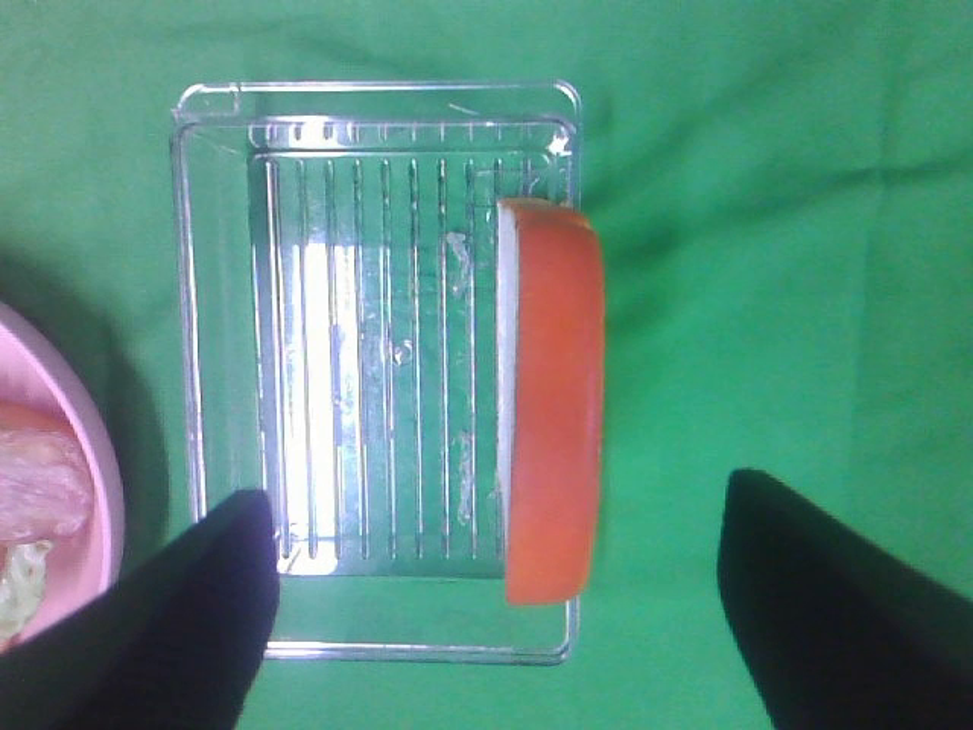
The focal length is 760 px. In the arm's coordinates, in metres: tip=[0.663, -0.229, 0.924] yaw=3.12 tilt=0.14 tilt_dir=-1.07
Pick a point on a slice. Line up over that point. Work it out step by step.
Slice: at (549, 272)
Where the gripper would land: (498, 426)
Gap right in the picture: about 0.010 m
Gap up in the picture: about 0.034 m
Picture right, in the arm's axes = (cos(yaw), sin(yaw)) = (cos(3.12), sin(3.12)) = (-1.000, 0.022)
Picture up, in the arm's axes = (-sin(yaw), cos(yaw)) = (-0.022, -1.000)
Move = gap right * picture right + gap up * picture up = 0.010 * (-1.000, 0.022) + 0.034 * (-0.022, -1.000) = (-0.011, -0.034) m
Target = tip + move = (0.663, -0.229) + (-0.011, -0.034) = (0.652, -0.263) m
Length of the move = sqrt((-0.011)^2 + (-0.034)^2) = 0.036 m
Lined up before the move (within 0.02 m)? 0.036 >= 0.02, so no
